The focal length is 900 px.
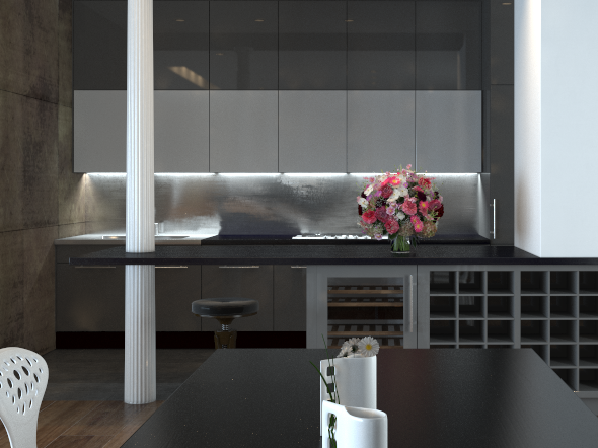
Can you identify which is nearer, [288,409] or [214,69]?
[288,409]

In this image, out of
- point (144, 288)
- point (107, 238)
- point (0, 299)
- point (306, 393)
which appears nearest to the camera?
point (306, 393)

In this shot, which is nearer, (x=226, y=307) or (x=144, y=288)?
(x=226, y=307)

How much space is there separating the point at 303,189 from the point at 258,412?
19.0 ft

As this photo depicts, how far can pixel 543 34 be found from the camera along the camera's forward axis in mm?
5024

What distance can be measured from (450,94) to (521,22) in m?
2.04

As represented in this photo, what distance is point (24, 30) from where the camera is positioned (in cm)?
695

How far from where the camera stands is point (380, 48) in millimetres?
7756

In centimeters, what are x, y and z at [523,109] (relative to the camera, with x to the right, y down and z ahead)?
(144, -73, 564)

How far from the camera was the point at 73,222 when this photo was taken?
8.09 metres

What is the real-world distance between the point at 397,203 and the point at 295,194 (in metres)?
2.93

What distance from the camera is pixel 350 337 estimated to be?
524 cm

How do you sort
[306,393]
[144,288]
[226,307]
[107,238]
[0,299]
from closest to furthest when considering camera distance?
[306,393] → [226,307] → [144,288] → [0,299] → [107,238]

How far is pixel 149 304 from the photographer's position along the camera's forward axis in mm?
5733

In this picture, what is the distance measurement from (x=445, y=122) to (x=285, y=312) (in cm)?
214

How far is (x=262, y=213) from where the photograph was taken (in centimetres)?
828

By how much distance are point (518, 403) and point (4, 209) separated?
4967 mm

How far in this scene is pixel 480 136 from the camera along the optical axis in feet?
25.3

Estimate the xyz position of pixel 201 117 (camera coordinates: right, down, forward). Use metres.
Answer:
(-0.85, -0.93, 7.92)

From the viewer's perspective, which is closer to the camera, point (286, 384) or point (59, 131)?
point (286, 384)

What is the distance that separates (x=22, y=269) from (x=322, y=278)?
9.21 ft

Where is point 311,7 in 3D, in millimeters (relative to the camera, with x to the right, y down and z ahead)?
(110, -1887, 7790)

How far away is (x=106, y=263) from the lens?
5.29m
